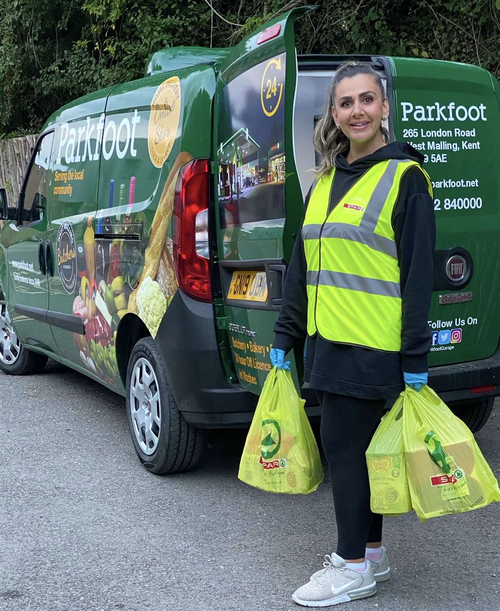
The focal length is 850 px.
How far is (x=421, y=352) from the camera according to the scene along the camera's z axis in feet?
9.05

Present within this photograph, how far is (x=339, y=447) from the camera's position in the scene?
9.71 ft

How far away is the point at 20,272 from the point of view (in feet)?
21.4

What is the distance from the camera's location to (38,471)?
4664 millimetres

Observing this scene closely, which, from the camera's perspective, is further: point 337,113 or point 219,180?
point 219,180

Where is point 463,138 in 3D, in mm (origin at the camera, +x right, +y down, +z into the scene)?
(994, -775, 3941)

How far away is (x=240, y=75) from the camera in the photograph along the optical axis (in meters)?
3.70

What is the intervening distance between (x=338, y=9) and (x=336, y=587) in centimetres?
725

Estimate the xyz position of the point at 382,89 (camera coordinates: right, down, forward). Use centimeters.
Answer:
(46, -75, 292)

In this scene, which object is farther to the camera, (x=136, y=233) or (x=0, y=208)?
(x=0, y=208)

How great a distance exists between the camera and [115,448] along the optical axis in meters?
5.06

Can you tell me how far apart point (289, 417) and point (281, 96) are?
1.24m

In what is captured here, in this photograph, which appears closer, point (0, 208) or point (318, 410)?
point (318, 410)

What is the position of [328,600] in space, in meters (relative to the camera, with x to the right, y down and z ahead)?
(0.28, 1.04, 2.99)

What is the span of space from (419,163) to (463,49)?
6.30 m

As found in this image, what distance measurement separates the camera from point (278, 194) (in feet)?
11.3

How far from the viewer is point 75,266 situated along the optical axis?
17.5 feet

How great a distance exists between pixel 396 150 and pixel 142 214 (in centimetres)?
186

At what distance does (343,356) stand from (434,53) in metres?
6.84

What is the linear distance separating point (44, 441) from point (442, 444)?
10.3 feet

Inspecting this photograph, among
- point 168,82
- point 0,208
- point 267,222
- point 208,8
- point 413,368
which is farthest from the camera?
point 208,8

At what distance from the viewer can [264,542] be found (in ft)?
12.0

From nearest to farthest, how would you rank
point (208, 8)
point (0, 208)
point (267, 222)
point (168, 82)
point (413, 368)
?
point (413, 368) < point (267, 222) < point (168, 82) < point (0, 208) < point (208, 8)
